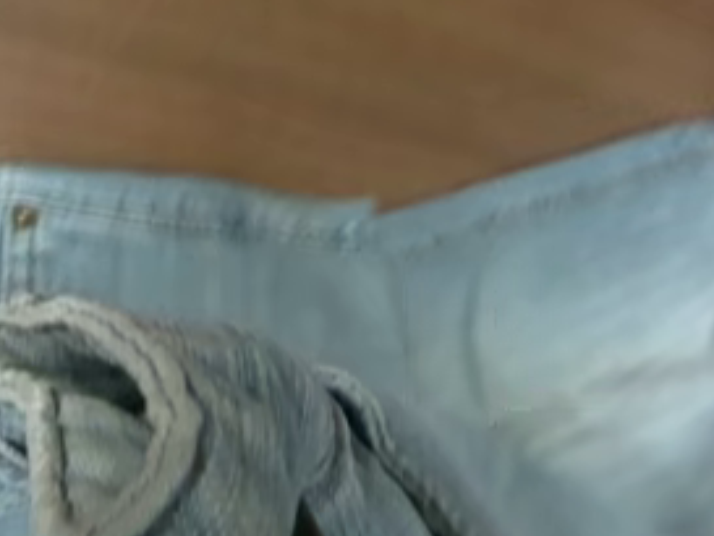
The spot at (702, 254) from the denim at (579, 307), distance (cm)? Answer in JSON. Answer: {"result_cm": 7.1}
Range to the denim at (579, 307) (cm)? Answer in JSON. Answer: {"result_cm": 38.3}
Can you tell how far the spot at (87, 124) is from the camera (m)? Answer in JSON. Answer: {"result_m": 0.304}
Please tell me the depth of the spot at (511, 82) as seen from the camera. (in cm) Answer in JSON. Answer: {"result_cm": 37.6}
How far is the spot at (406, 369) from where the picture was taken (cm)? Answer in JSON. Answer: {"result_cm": 34.9}
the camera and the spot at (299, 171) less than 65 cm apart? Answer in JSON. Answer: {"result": true}
